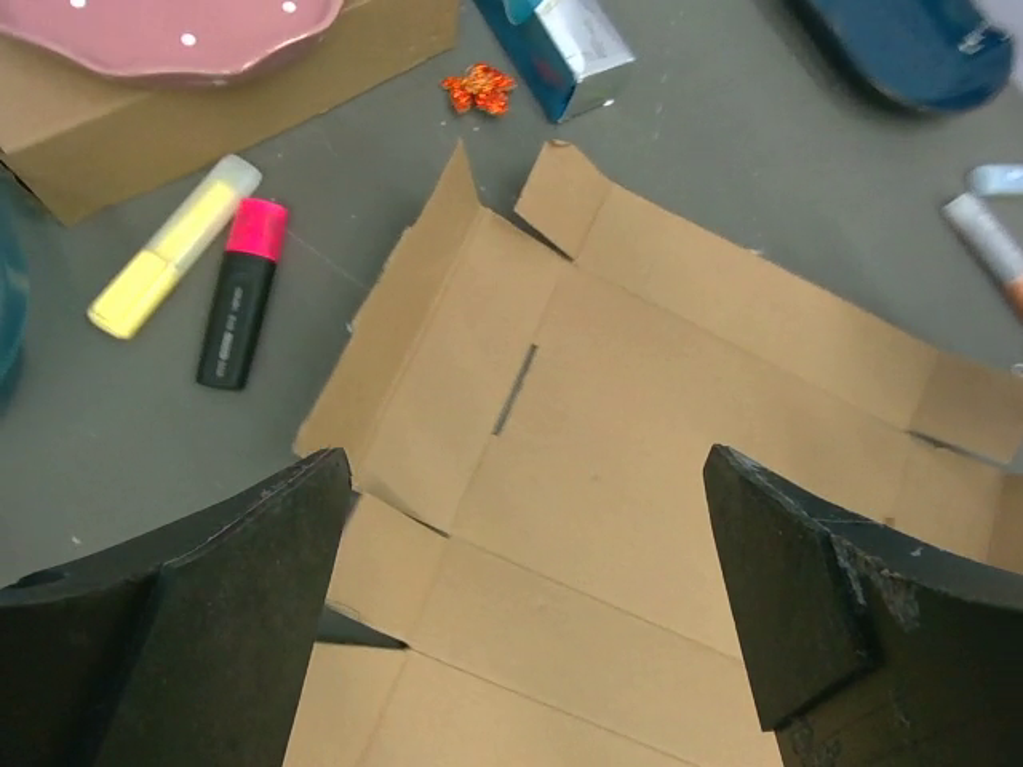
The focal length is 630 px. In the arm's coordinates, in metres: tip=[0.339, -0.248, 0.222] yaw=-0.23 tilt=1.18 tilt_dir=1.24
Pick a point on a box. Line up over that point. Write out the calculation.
Box: at (90, 143)
Going straight down, the gripper lands at: (444, 527)
Error right in the picture: about -0.181 m
Error up in the picture: about 0.172 m
Picture right, in the arm's axes = (cos(yaw), sin(yaw)) = (cos(-0.23), sin(-0.23)) = (0.974, -0.228)
Picture up, in the arm's axes = (-sin(yaw), cos(yaw)) = (0.228, 0.974)
Move = error right * picture right + error up * picture up = -0.181 * (0.974, -0.228) + 0.172 * (0.228, 0.974) = (-0.137, 0.209) m
Goal = tip + move = (0.339, -0.248) + (-0.137, 0.209) = (0.202, -0.039) m
Length of the move = sqrt((-0.137)^2 + 0.209^2) = 0.250 m
Lined up to begin with (within 0.02 m)? 0.250 >= 0.02, so no
